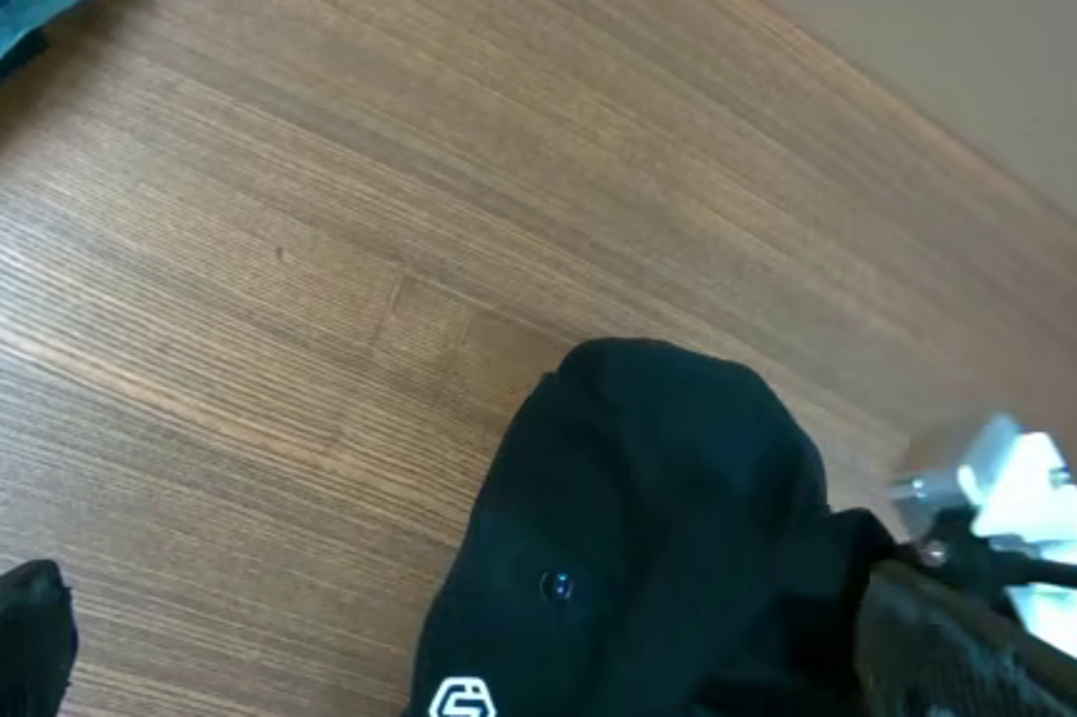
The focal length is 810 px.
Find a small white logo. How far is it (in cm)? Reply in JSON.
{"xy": [461, 705], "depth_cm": 27.4}
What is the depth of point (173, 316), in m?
0.319
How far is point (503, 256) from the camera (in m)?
0.387
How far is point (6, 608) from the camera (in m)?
0.082
